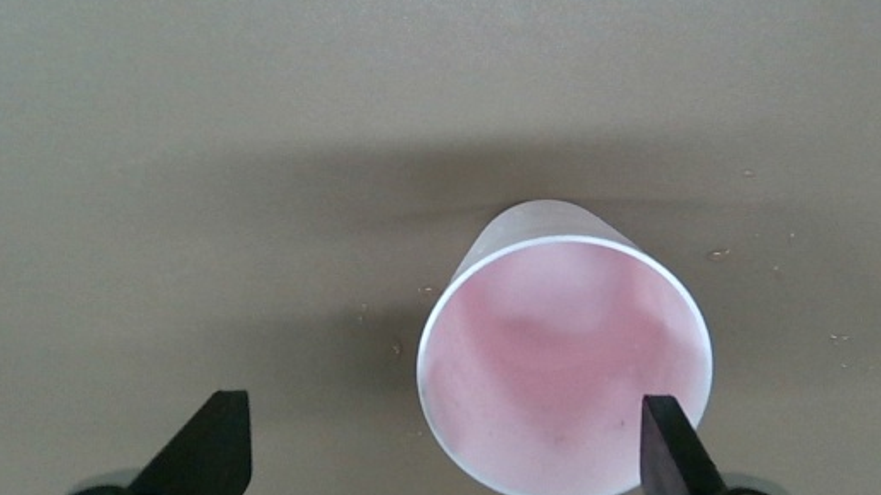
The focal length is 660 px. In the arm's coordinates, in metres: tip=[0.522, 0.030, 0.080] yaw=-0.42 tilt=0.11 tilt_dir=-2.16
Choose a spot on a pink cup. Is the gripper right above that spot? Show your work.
Pink cup: pixel (559, 323)
Where the gripper would land: (461, 320)
Offset right in the image ≈ 0.035 m
Offset up in the image ≈ -0.019 m
Image right, in the arm's axes = (cos(yaw), sin(yaw)) = (cos(-0.42), sin(-0.42)) = (0.913, -0.408)
Image up, in the arm's axes = (-sin(yaw), cos(yaw)) = (0.408, 0.913)
Move = offset right × image right + offset up × image up = 0.035 × (0.913, -0.408) + (-0.019) × (0.408, 0.913) = (0.024, -0.032) m
New position = tip + move = (0.522, 0.030) + (0.024, -0.032) = (0.546, -0.002) m
Distance to move = √(0.024² + (-0.032)²) = 0.040 m
Lined up (within 0.02 m)? 0.040 ≥ 0.02, so no
